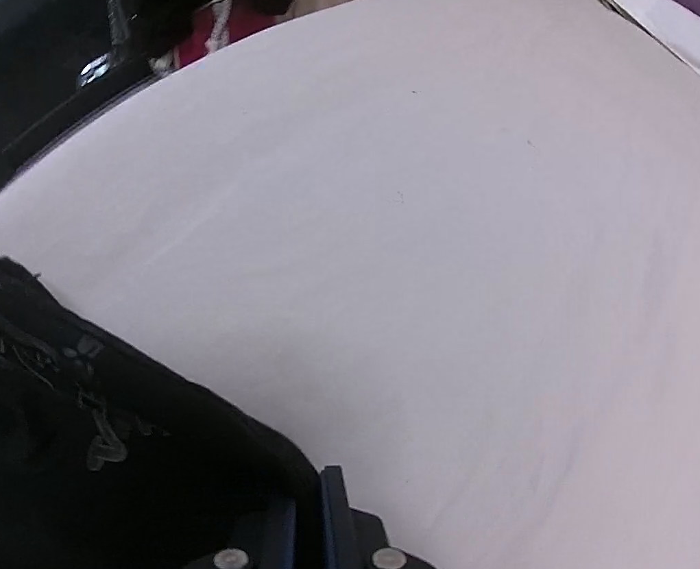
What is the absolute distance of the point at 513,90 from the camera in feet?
1.004

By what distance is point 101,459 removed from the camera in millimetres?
145

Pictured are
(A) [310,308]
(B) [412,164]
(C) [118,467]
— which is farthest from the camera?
(B) [412,164]

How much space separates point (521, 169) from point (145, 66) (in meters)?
1.474

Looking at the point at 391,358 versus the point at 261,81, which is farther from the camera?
the point at 261,81

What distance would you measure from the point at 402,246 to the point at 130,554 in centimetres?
19.0

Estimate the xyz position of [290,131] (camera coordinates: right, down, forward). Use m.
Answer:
(-0.034, -0.095, 0.248)

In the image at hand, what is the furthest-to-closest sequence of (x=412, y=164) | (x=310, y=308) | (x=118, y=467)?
1. (x=412, y=164)
2. (x=310, y=308)
3. (x=118, y=467)

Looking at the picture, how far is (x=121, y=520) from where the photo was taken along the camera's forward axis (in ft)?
0.445

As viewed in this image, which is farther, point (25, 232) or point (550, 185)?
point (550, 185)

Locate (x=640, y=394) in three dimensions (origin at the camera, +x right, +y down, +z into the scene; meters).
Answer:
(0.161, 0.050, 0.187)

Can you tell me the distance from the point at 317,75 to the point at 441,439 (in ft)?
0.830

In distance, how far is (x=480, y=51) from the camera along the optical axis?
33.4 cm

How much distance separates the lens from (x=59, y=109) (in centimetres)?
109.3

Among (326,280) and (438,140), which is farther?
(438,140)

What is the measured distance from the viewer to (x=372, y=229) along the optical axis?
21.5cm

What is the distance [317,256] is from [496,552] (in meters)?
0.157

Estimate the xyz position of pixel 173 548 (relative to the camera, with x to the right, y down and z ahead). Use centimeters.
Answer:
(-7.0, 10.3, 13.5)

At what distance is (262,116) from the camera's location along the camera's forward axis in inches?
10.00

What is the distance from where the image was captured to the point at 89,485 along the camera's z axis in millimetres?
139

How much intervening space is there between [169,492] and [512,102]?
339 mm

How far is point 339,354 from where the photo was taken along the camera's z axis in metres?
0.180

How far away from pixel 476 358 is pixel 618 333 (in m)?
0.096
